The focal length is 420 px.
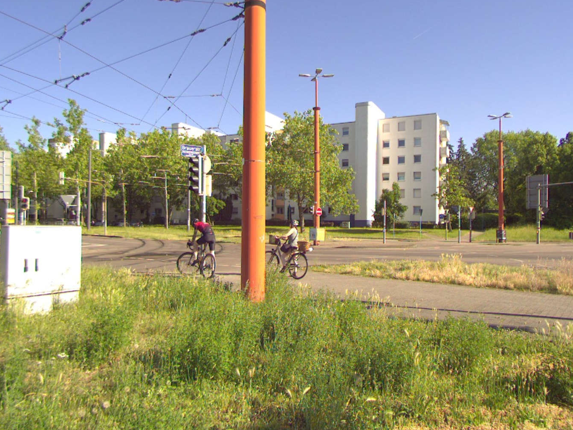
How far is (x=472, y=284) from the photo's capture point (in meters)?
10.4

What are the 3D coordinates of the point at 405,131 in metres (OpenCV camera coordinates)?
(20.19, -13.67, 72.07)

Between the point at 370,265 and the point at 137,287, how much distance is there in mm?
7763

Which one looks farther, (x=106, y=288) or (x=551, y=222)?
(x=551, y=222)

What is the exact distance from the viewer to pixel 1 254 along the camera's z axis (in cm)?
645

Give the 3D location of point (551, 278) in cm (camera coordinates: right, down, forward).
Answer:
(633, 146, 1019)

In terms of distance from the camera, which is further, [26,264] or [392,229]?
[392,229]

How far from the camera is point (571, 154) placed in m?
59.4

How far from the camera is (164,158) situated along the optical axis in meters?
53.7

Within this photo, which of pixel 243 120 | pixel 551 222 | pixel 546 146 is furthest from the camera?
pixel 546 146

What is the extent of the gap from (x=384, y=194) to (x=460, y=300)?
176ft

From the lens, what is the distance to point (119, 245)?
2616 centimetres

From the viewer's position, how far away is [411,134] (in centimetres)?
7166

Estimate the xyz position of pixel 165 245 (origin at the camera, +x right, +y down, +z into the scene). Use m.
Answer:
(-7.95, 1.89, 27.28)

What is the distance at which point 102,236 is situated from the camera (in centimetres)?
3469

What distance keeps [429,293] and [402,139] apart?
67.0 m

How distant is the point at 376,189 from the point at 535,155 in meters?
28.5

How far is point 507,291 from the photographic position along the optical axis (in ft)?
30.8

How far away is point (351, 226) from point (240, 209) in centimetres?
5757

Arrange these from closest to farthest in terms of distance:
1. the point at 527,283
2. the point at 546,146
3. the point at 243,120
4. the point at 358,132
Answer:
the point at 243,120 < the point at 527,283 < the point at 358,132 < the point at 546,146

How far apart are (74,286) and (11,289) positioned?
8.09 ft

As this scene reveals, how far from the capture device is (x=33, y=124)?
5004 centimetres

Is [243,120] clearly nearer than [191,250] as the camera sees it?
Yes
